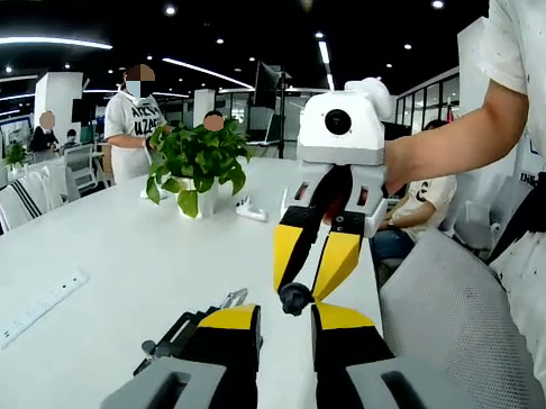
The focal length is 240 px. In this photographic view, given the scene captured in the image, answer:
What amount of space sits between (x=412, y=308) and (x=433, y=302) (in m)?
0.041

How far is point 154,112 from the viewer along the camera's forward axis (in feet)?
4.541

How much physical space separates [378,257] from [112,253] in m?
1.100

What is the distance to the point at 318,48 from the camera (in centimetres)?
382.7

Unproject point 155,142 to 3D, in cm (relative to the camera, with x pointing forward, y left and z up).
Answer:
(64.7, 36.0, 19.0)

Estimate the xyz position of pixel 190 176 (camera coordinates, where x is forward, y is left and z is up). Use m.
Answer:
(0.651, 0.237, 0.079)

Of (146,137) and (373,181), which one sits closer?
(373,181)

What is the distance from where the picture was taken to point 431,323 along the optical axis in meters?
0.252

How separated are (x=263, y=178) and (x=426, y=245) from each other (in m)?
0.966

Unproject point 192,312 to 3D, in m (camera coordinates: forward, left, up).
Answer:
(0.352, 0.135, -0.181)

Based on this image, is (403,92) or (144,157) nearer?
(144,157)

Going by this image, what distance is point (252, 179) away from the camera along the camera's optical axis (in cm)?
120.3

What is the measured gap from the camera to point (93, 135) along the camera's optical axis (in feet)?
9.331

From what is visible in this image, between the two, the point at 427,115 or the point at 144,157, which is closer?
the point at 144,157

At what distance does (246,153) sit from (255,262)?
1.156 ft

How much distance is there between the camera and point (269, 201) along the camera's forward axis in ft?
2.942

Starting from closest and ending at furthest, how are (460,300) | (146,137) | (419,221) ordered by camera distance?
(460,300) → (419,221) → (146,137)

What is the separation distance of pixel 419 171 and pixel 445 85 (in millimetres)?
4194

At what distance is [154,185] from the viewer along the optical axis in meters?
0.633

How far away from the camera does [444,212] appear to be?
1012mm

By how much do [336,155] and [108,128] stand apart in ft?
4.777

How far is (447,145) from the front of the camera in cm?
24.0

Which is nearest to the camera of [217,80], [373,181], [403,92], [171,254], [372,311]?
[373,181]
